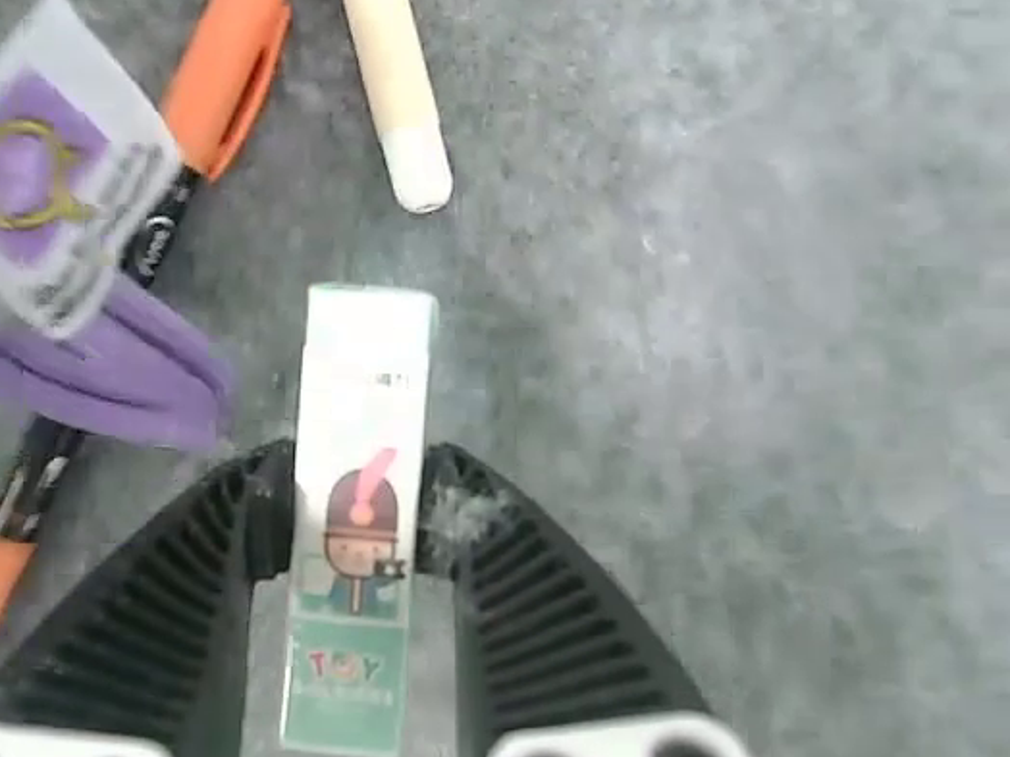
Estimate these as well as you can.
object length the small eraser at pixel column 365, row 374: 0.068m
dist the orange marker at pixel column 211, row 79 to the table at pixel column 741, row 251: 0.111m
grip width for the small eraser at pixel column 365, row 374: 0.017m
